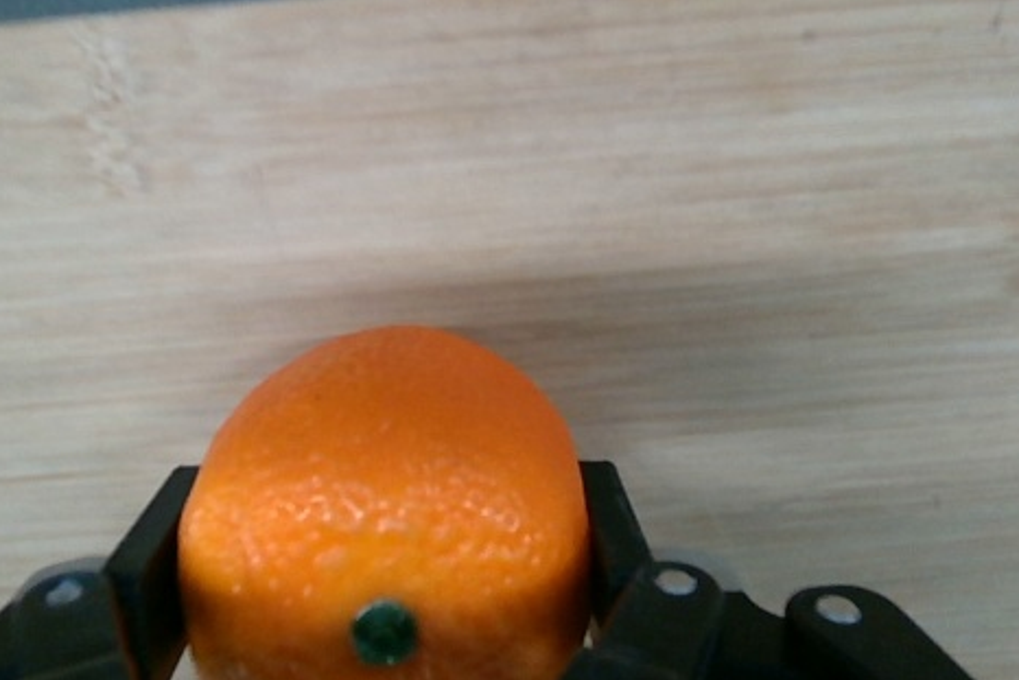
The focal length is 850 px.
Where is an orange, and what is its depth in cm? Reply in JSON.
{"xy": [383, 547], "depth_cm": 11.4}
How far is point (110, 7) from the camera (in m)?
0.173
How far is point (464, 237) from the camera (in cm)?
16.5
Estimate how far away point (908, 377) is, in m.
0.168
